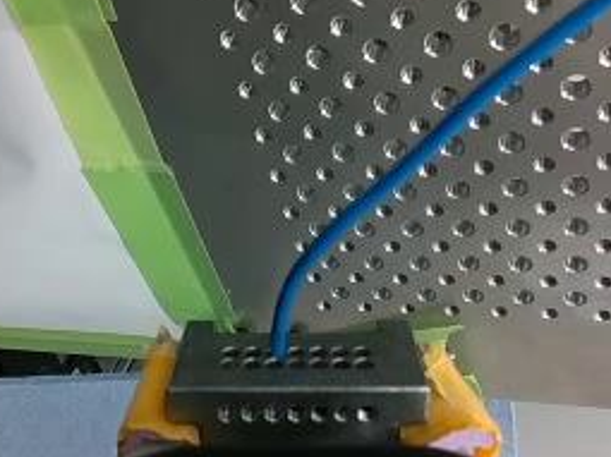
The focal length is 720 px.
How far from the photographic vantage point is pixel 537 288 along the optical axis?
30.2 centimetres

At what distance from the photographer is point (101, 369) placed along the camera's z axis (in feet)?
1.580

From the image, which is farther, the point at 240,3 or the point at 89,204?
the point at 89,204

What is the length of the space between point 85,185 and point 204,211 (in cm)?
5.8

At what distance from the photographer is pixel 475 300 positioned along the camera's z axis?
0.319 metres

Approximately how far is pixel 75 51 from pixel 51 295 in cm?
18.0

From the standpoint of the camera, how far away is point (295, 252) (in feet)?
1.065

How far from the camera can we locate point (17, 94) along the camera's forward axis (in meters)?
0.301

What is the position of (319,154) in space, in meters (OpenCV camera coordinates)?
(0.005, -0.029, 0.280)

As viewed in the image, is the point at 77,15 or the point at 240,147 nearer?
the point at 77,15

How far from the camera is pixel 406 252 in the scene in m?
0.306

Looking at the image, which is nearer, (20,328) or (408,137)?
(408,137)

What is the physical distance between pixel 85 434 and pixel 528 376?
28.3cm

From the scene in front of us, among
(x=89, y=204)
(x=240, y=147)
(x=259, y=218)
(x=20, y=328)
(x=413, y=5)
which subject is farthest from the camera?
(x=20, y=328)

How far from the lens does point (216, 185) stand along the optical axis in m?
0.307

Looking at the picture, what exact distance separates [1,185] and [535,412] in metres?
0.302

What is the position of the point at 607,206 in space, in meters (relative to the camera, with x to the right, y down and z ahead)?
(0.110, -0.008, 0.268)

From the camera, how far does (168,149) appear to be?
0.983 ft

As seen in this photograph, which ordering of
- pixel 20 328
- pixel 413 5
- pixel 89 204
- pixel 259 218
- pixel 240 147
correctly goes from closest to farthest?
pixel 413 5, pixel 240 147, pixel 259 218, pixel 89 204, pixel 20 328

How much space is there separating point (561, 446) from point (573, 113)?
9.44 inches

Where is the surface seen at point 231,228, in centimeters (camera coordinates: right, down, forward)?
(-3.4, 0.0, 32.4)

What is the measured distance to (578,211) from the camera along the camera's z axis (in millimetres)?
269

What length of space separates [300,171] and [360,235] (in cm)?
4.0
